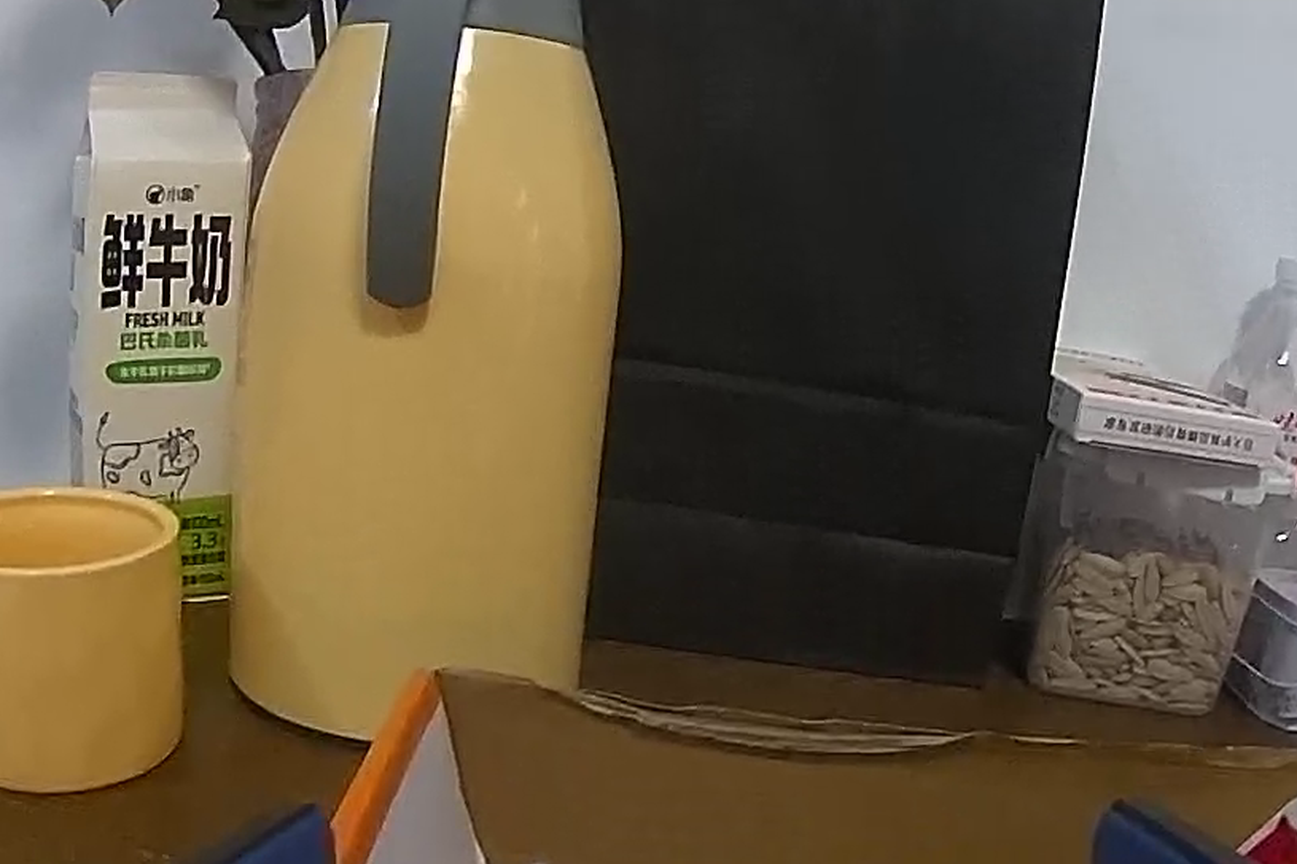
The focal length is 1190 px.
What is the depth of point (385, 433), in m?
0.383
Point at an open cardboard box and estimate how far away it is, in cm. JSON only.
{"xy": [724, 825], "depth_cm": 32.8}
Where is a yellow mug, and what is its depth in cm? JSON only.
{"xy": [48, 634], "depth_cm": 32.6}
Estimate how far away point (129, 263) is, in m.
0.452
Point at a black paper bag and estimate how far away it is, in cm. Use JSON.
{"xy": [836, 315], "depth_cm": 52.2}
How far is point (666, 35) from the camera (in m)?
0.504
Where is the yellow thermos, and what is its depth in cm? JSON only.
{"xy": [438, 315], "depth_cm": 37.3}
